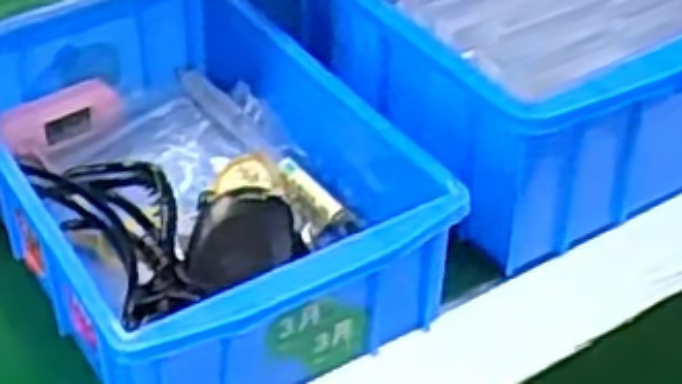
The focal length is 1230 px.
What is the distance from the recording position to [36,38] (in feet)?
1.681

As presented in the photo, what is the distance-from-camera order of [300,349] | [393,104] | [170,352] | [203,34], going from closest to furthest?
1. [170,352]
2. [300,349]
3. [393,104]
4. [203,34]

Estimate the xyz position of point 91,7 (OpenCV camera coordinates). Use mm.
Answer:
(-108, -80, 523)

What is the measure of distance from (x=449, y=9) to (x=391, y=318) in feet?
0.410

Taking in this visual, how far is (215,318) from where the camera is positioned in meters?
0.389

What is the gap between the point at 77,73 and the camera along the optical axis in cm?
53.2

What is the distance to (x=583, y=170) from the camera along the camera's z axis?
0.469m

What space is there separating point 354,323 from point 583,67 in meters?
0.131

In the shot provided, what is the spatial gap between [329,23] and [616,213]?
139 mm

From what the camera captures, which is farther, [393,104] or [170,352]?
[393,104]

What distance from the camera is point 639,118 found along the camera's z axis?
0.472m

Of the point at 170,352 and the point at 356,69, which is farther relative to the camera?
the point at 356,69

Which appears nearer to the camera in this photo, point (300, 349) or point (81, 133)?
point (300, 349)

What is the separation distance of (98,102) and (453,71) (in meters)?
0.170

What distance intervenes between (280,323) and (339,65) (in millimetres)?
149

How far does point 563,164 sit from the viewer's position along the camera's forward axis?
1.504ft

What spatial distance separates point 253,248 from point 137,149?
3.63 inches

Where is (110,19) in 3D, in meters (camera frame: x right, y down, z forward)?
(-0.101, -0.076, 0.532)

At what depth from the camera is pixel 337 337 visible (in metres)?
0.436

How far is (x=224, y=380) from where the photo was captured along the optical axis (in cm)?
41.2

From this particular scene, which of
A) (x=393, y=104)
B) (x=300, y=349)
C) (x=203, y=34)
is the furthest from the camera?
(x=203, y=34)

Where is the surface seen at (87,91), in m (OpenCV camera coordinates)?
(-0.111, -0.044, 0.533)

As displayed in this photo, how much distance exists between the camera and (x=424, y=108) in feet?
1.587
